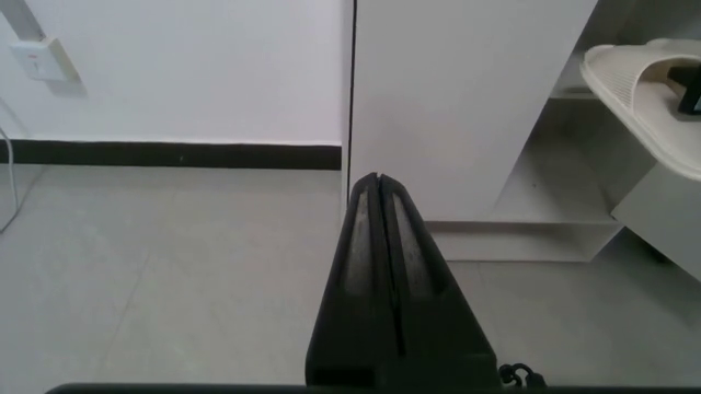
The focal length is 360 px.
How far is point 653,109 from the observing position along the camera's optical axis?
35.3cm

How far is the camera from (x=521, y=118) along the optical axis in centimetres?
44.6

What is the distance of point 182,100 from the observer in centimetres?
70.7

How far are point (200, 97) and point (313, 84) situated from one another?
22.9cm

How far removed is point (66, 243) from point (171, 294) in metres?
0.261

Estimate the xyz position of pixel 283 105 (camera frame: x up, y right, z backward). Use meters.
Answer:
(0.194, -0.134, -0.720)

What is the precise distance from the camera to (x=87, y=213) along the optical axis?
0.736m

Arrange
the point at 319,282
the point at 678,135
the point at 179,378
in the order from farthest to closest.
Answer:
the point at 319,282 > the point at 179,378 > the point at 678,135

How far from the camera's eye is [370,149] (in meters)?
0.485

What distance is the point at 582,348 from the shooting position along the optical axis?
0.615 metres

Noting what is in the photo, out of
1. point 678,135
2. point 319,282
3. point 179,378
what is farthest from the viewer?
point 319,282

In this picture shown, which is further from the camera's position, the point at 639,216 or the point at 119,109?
the point at 119,109

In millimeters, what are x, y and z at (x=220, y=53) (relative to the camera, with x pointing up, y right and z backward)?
(271, -235, -645)

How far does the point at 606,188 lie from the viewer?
61.7cm

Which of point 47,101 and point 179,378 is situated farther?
point 47,101

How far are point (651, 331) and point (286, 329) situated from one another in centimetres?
66.2

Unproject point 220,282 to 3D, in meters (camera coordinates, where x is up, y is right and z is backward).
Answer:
(-0.152, -0.237, -0.654)

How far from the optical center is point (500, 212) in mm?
603

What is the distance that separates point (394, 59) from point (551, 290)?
0.555 metres

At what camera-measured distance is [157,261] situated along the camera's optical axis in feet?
2.215

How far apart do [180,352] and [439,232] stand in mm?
518

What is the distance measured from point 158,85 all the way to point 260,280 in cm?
42.8

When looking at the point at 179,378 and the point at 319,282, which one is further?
the point at 319,282
